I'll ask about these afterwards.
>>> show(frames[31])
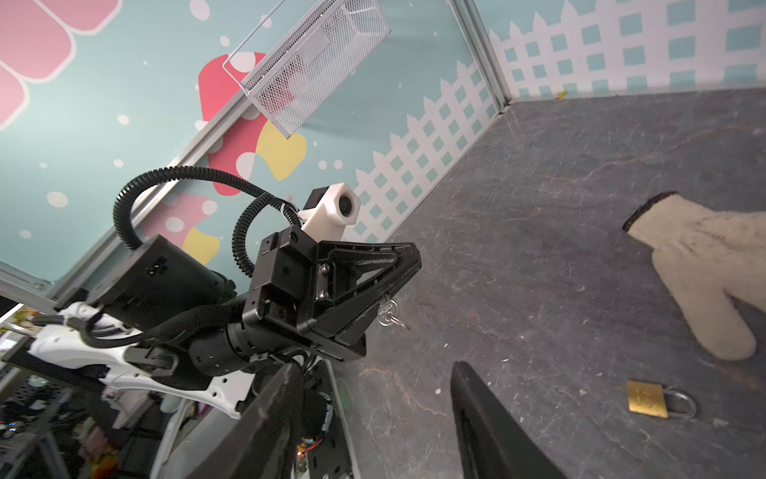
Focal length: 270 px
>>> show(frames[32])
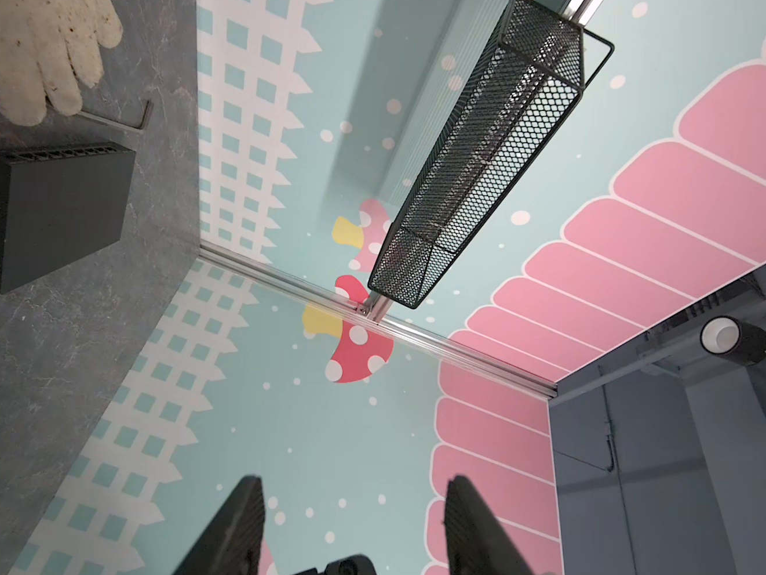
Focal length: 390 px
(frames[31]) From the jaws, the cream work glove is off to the right as seen in the photo.
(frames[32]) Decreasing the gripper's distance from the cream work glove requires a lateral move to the left.
